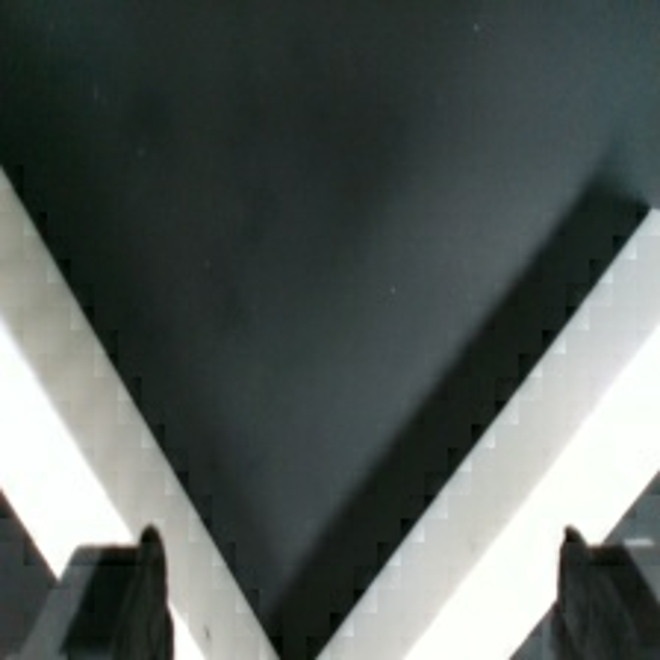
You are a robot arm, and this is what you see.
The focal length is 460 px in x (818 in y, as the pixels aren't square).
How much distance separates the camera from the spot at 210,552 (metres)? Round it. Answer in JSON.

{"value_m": 0.15}

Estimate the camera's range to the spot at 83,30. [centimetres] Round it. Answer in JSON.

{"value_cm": 14}

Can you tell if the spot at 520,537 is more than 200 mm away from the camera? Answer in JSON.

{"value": false}

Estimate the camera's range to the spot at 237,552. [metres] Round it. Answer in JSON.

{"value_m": 0.16}

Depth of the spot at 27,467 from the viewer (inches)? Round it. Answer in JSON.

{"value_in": 5}

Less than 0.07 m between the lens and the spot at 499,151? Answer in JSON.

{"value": false}

